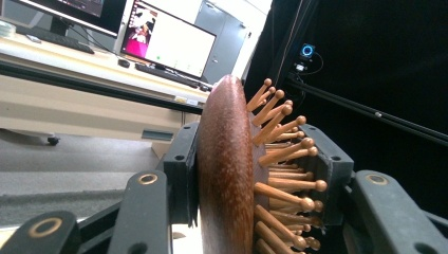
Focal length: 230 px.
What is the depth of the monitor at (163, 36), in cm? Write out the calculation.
Real span ≈ 59.1 cm
Endpoints: (128, 24), (209, 52)
Span in the image = √((209 - 128)² + (52 - 24)²) = 86 px
Distance = focal length × real span / span in the image = 230 × 59.1 / 86 = 158.1 cm
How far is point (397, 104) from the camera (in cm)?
102.9
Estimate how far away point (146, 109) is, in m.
1.384
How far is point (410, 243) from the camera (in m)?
0.050
